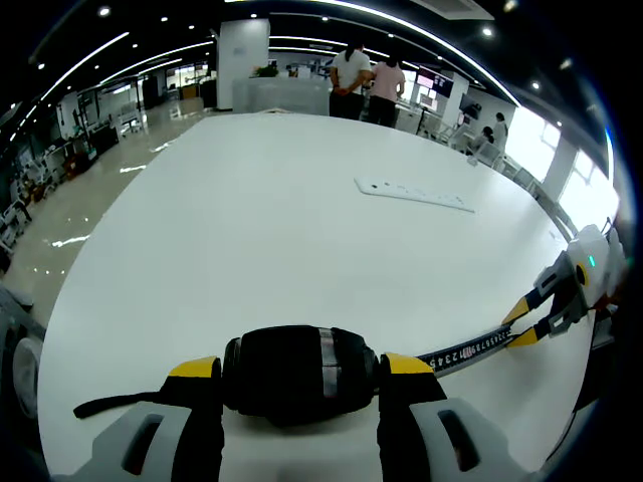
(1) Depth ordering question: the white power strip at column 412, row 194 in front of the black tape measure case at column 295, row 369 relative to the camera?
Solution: No
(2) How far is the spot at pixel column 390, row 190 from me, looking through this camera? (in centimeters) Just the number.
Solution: 35.6
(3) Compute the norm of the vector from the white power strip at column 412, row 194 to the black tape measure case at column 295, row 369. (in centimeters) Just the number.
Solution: 38.5
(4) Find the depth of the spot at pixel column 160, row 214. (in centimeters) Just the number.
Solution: 25.1
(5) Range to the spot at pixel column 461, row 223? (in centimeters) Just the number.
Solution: 32.9
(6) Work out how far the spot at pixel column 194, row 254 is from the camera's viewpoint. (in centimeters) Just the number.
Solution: 21.3
